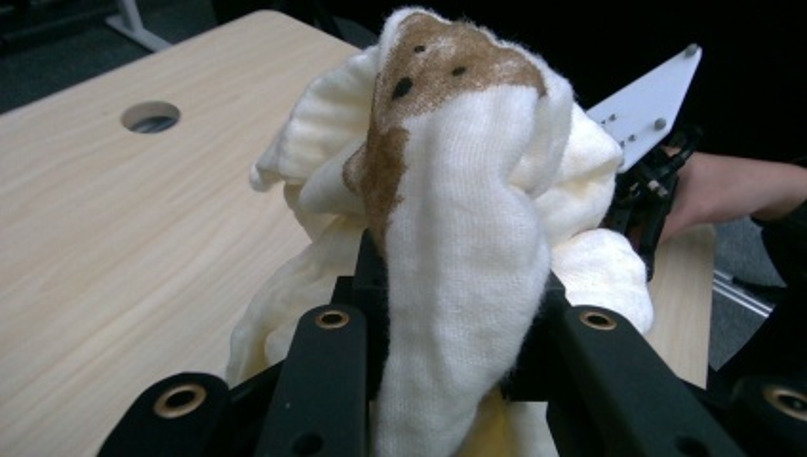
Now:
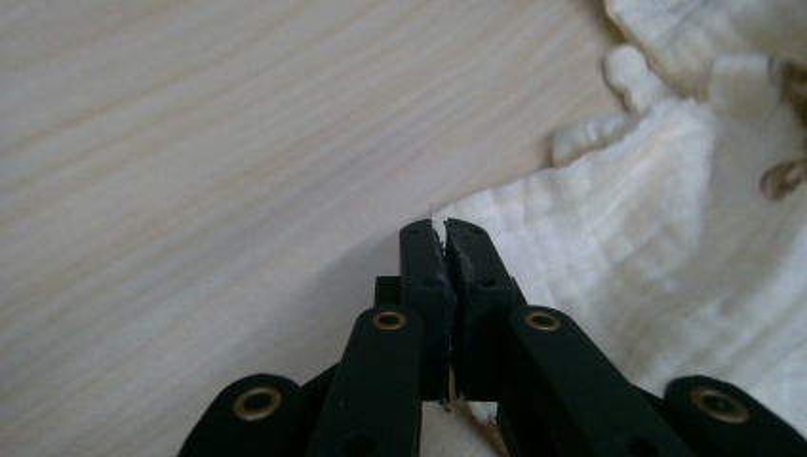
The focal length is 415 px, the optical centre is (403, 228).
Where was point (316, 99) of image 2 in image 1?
[234, 282]
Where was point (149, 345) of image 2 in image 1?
hidden
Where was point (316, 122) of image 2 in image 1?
[237, 294]
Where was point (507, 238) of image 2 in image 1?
hidden
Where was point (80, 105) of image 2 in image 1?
[105, 314]
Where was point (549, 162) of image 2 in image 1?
hidden
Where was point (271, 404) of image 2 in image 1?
on the gripper
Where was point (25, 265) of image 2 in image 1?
[99, 404]
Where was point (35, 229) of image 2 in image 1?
[98, 385]
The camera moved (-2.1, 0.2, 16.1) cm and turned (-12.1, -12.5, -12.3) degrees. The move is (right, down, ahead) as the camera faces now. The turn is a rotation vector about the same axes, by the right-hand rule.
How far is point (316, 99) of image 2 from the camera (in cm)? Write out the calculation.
Same point in image 1: (234, 282)
Lens distortion: small
Corrected for the turn = (234, 282) rotated by (12.1, 12.5, 12.3) degrees = (334, 168)
Parallax in y = 168 − 99 = 69 px
Pixels from centre = 168 − 228 = -60 px
Depth = (focal length × move down − pixels from centre × move ahead) ÷ parallax = (415 × 0.2 − (-60) × 16.1) ÷ 69 = (83 − (-966)) ÷ 69 = 1049 ÷ 69 = 15.2 cm
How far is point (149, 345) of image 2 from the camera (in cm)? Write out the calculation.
Same point in image 1: hidden, so can't triangulate
Depth ≈ 11.2 cm
